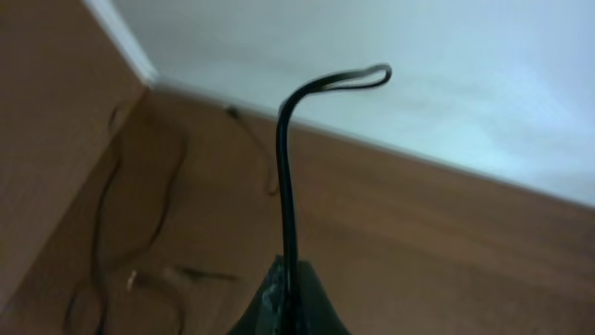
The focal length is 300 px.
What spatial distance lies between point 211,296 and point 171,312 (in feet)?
0.19

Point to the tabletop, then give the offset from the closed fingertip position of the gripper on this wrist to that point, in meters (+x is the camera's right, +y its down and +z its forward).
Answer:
(418, 242), offset (0.186, 0.081, 0.367)

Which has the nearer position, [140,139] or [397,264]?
[397,264]

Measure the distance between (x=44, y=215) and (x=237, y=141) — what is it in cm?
30.9

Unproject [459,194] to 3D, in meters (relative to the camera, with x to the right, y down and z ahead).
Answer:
(0.265, 0.044, 0.492)

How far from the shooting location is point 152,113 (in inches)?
21.95

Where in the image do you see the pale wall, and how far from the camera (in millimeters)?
[418, 75], 374 millimeters

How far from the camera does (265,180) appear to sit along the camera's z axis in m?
0.50

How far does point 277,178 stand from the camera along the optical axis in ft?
1.66

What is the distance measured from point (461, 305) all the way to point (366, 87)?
338 millimetres

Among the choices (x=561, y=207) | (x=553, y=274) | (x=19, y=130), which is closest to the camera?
(x=19, y=130)

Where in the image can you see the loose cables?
(167, 181)

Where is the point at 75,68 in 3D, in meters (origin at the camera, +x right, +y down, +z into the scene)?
(-0.322, -0.144, 0.433)

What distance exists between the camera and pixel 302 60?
417 millimetres

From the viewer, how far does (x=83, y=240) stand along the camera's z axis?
46.3 centimetres

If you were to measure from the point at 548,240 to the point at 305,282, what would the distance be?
0.55 metres

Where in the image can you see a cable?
[284,167]

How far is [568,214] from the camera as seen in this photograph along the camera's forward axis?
1.572 ft

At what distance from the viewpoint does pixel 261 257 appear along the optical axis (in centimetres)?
45.5

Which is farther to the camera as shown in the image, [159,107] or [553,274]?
[159,107]

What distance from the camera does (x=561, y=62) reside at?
298 millimetres
